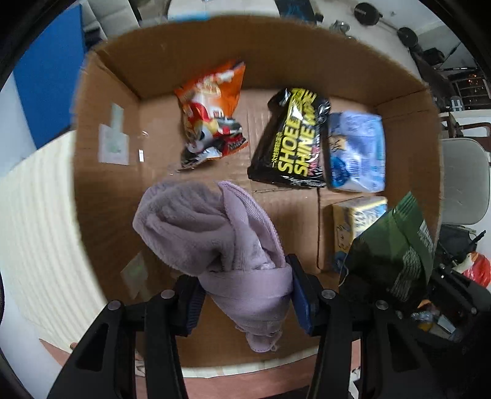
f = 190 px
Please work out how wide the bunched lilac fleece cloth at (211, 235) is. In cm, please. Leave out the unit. 5
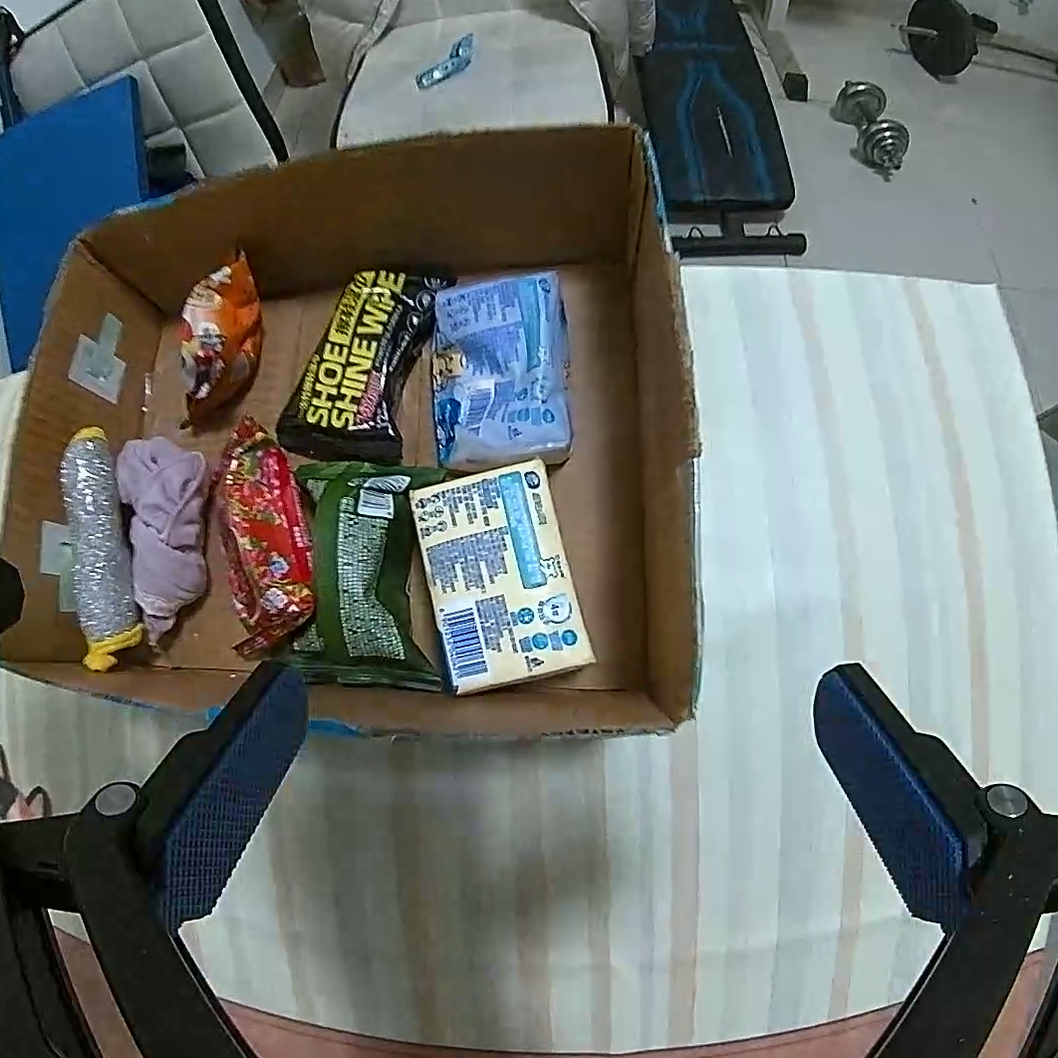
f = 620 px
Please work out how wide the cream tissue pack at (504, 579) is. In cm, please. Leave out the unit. 6
